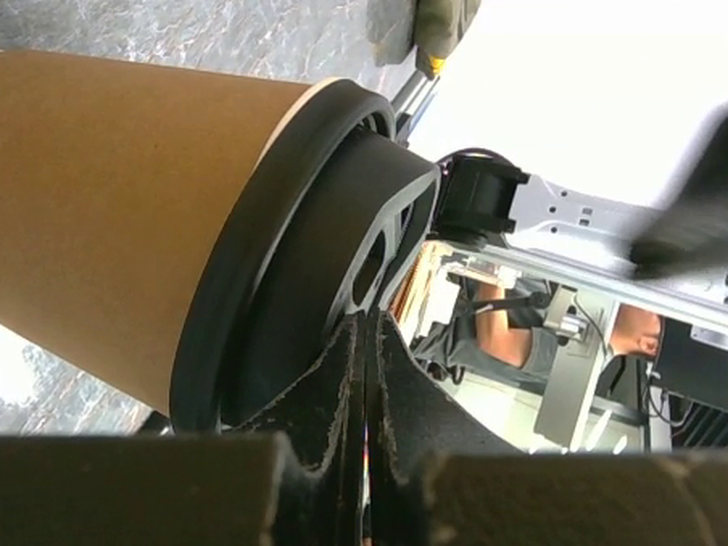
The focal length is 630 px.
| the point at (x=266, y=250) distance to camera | 0.10m |
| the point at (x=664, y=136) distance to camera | 0.83m |
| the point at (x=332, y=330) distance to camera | 0.12m |
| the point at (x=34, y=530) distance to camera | 0.03m |
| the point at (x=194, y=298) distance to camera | 0.11m |
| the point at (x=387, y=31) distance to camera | 0.53m |
